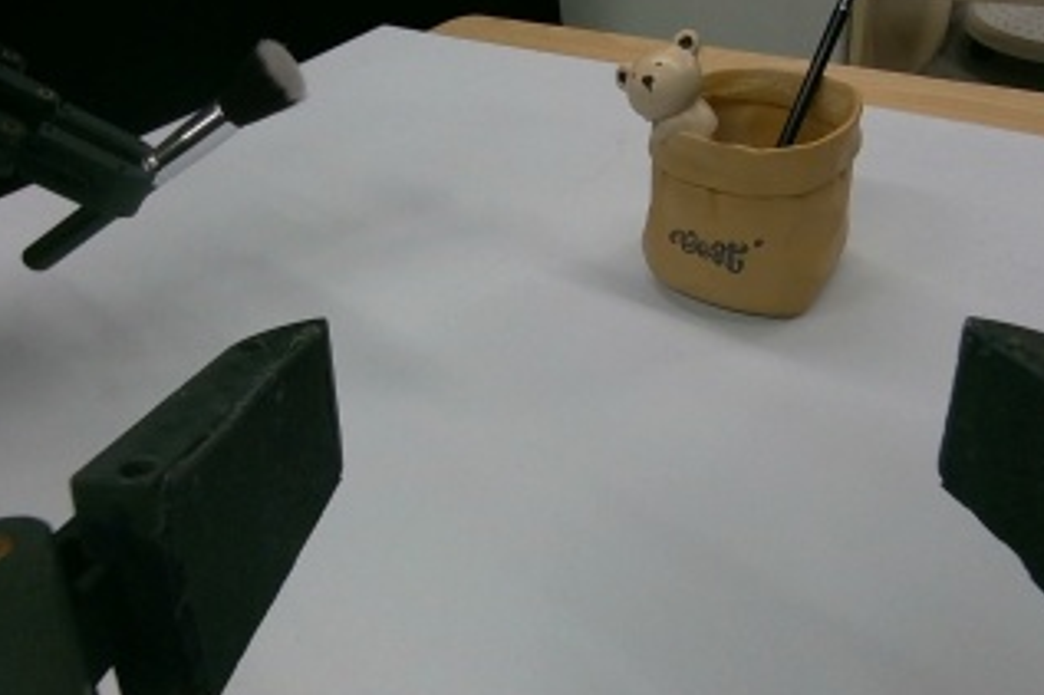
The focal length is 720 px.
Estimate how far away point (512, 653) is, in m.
0.199
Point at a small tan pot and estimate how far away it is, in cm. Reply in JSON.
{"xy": [749, 199], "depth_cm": 25.4}
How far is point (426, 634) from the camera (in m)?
0.207
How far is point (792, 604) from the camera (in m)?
0.198
